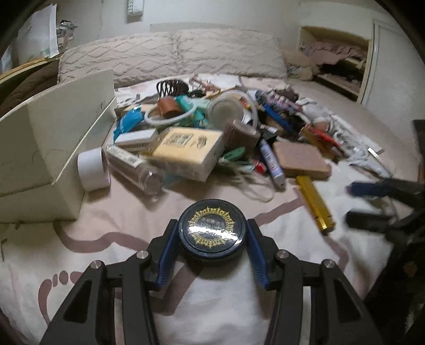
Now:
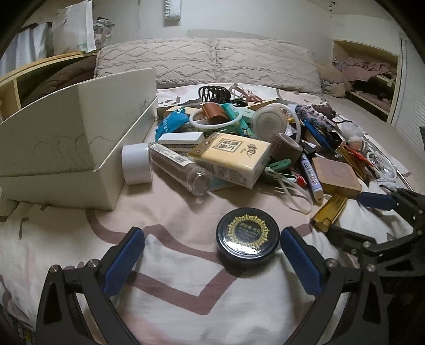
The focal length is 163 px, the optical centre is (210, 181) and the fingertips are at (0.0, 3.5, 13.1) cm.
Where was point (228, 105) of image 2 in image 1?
[182, 98]
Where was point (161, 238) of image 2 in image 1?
[121, 243]
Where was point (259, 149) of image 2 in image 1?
[210, 140]
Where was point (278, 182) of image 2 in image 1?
[233, 172]
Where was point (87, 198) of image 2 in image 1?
[51, 211]
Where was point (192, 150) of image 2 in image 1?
[144, 149]
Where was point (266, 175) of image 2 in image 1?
[220, 166]
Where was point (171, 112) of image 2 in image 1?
[127, 111]
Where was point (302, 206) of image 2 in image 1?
[262, 194]
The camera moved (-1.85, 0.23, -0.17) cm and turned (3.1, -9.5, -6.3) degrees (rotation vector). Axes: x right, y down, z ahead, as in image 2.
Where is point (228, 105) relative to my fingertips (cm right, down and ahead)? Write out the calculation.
Same point in image 1: (182, 98)
Lens distortion: too large to triangulate
Estimated depth ≈ 23.4 cm
Right of the camera ≈ 2.7 cm
Down from the camera ≈ -12.0 cm
From the fingertips = (right, down, depth) − fingertips = (2.7, -12.0, 23.4) − (0.0, 3.5, 13.1) = (2.7, -15.5, 10.3) cm
Between the fingers? no
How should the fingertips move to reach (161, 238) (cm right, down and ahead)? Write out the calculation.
Same point in image 1: (121, 243)
Lens distortion: too large to triangulate
Estimated depth ≈ 12.0 cm
Right of the camera ≈ -3.9 cm
Down from the camera ≈ 4.5 cm
From the fingertips = (right, down, depth) − fingertips = (-3.9, 4.5, 12.0) − (0.0, 3.5, 13.1) = (-3.9, 1.0, -1.1) cm
Between the fingers? maybe
